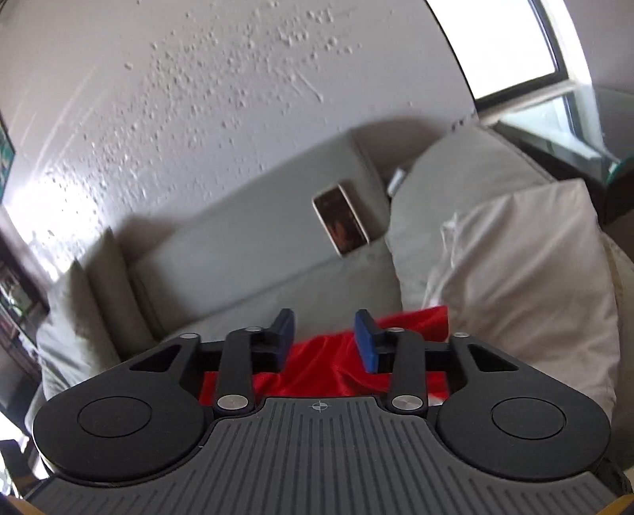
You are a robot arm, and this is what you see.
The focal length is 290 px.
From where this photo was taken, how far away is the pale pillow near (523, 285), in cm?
23.2 centimetres
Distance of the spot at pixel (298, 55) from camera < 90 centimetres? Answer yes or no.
Yes
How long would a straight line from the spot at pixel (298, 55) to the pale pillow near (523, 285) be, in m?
0.712 metres
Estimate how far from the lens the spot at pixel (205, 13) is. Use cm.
55.7 centimetres
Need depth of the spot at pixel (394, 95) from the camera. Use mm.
675 millimetres
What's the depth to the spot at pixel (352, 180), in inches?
26.2 inches
